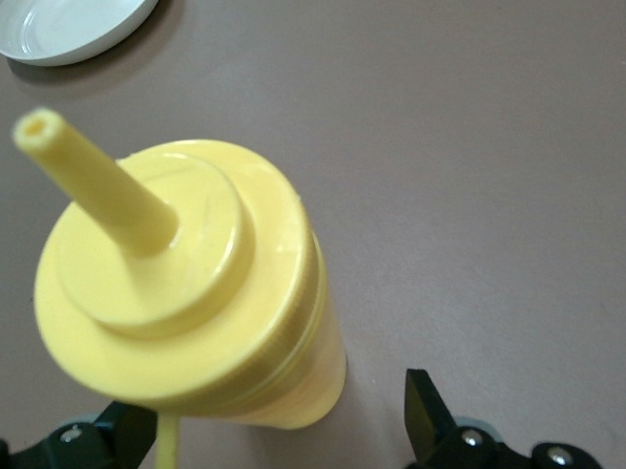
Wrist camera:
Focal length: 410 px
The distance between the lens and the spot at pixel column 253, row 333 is 84 mm.
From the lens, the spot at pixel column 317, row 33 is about 345 mm away.
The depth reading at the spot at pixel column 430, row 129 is 280 mm.
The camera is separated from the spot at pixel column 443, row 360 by 219 mm.
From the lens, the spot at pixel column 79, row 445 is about 103 mm away.
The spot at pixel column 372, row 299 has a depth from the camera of 241 mm.
